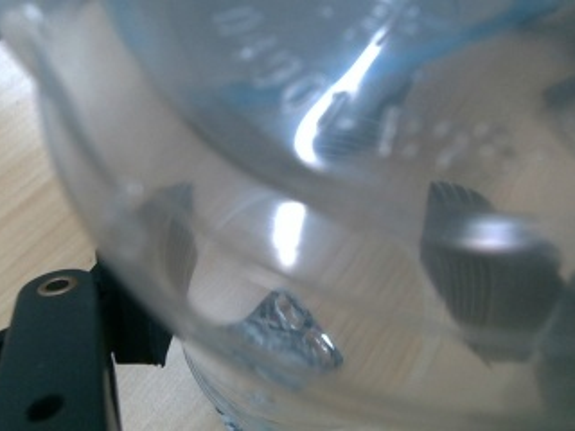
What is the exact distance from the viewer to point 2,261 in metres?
0.266

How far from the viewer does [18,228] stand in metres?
0.276

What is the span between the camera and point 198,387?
230mm

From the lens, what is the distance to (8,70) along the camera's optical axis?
34.5 cm

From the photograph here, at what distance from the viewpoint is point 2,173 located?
29.7cm

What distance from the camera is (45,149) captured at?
1.001 feet

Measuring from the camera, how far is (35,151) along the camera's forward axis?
1.003ft

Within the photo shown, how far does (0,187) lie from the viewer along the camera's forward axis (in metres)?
0.291

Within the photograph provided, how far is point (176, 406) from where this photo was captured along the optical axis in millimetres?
226

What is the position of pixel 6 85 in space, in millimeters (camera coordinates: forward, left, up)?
(337, 246, 114)
